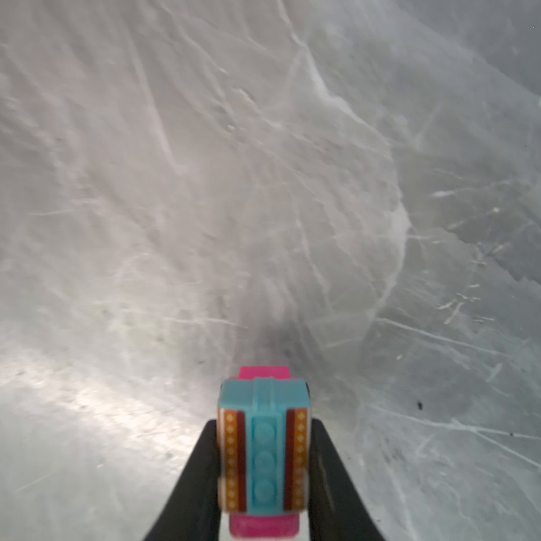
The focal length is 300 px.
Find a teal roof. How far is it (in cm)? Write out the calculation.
Pixel: (264, 450)
Opposite edges: (220, 452), (307, 452)
Apparent size = 307 − 220 = 87 px
Actual size ≈ 2.3 cm
Distance from the camera = focal length × actual size / apparent size = 300 × 2.3 / 87 = 7.9 cm
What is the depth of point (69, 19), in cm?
13.5
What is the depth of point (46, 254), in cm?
13.4
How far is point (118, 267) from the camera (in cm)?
13.6
